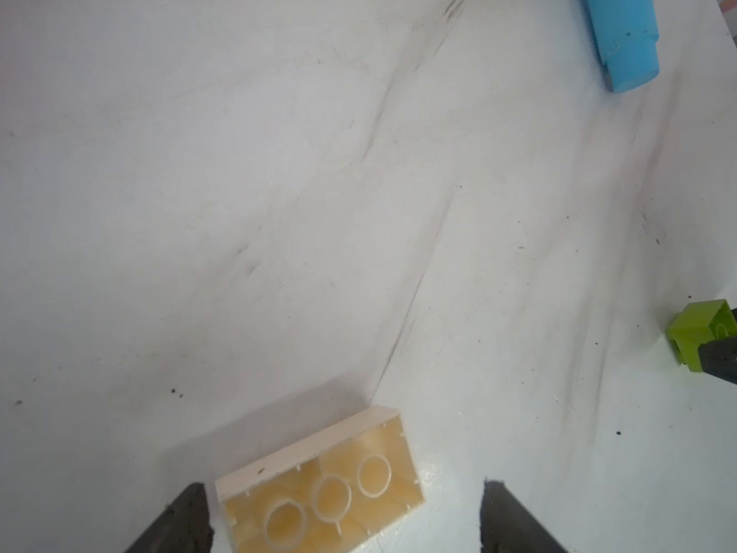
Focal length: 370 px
**Question:** Are the gripper fingertips closer than 20 inches to the blue cylinder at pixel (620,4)? Yes or no?
**Answer:** yes

**Question:** How far left/right must the TCP travel to sit in line with the lime green cube? [inches]
**Answer:** right 8.6 inches

**Question:** Along the direction of approach, how far does the lime green cube lie ahead of the tips? [inches]
**Answer:** approximately 5.1 inches

